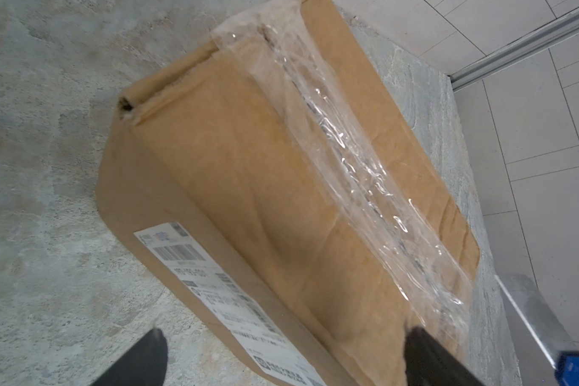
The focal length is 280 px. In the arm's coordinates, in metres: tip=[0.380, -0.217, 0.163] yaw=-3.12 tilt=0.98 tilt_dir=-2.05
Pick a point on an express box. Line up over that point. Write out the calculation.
Express box: pixel (244, 173)
Going straight down, the gripper lands at: (159, 317)
Error right in the image ~ -0.020 m, ignoring height (the point only appears right of the landing spot because of the viewpoint)
Error up in the image ~ 0.050 m
Image right, in the arm's axes = (cos(yaw), sin(yaw)) = (cos(-3.12), sin(-3.12)) = (-1.000, -0.022)
Image up, in the arm's axes = (-sin(yaw), cos(yaw)) = (0.022, -1.000)
Move = error right * image right + error up * image up = -0.020 * (-1.000, -0.022) + 0.050 * (0.022, -1.000) = (0.021, -0.050) m
New position = tip + move = (0.380, -0.217) + (0.021, -0.050) = (0.401, -0.267) m
Length of the move = sqrt(0.021**2 + (-0.050)**2) = 0.054 m
Lined up already (within 0.02 m)? 0.054 >= 0.02, so no
